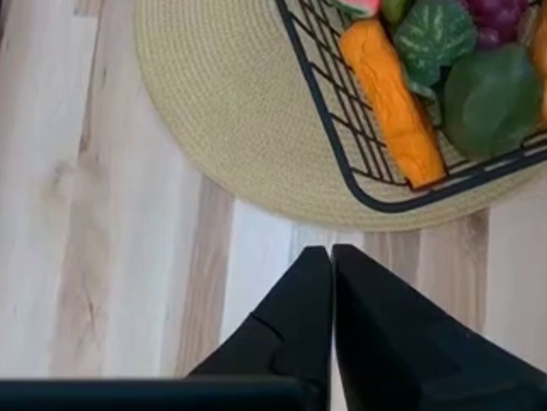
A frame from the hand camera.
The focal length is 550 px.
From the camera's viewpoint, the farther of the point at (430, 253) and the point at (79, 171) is the point at (79, 171).
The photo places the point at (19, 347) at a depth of 42.8 cm.
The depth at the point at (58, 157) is 43.6 cm.
